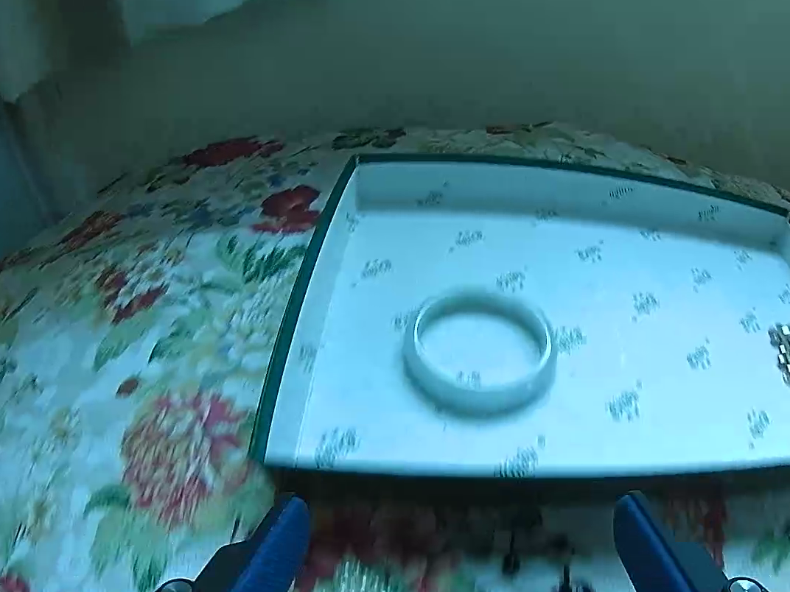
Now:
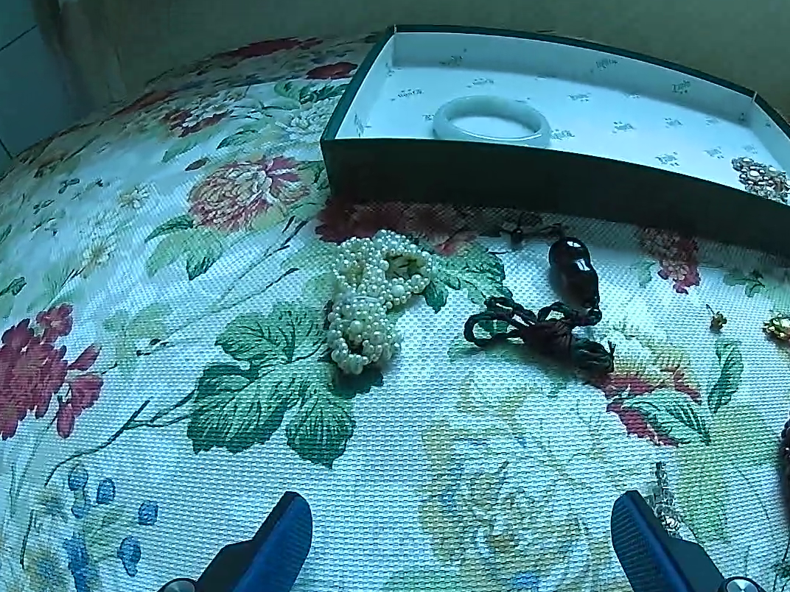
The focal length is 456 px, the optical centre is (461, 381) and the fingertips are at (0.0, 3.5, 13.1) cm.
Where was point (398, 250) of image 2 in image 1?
out of view
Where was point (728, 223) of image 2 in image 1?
[761, 478]
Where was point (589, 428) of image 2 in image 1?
out of view
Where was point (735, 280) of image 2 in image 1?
[764, 549]
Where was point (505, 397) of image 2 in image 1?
out of view
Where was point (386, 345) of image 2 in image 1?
out of view
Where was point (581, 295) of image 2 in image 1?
out of view
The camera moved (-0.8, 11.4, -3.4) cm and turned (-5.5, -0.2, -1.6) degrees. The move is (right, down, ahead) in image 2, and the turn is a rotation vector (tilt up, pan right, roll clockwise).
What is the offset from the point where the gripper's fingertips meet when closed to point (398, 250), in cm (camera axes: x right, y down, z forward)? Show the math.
Same point in image 1: out of view, so can't triangulate
Depth by eye ≈ 17.4 cm
Right of the camera ≈ -2.5 cm
Down from the camera ≈ -5.2 cm
Offset = (right, down, depth) - fingertips = (-2.5, -5.2, 17.4) - (0.0, 3.5, 13.1) = (-2.5, -8.7, 4.3) cm
Between the fingers? no
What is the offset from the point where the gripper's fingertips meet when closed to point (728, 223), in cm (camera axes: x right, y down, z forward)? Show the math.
Same point in image 1: (761, 478)
Lens distortion: too large to triangulate
Depth by eye ≈ 19.8 cm
Right of the camera ≈ 13.9 cm
Down from the camera ≈ -8.3 cm
Offset = (right, down, depth) - fingertips = (13.9, -8.3, 19.8) - (0.0, 3.5, 13.1) = (13.9, -11.8, 6.7) cm
Between the fingers? no
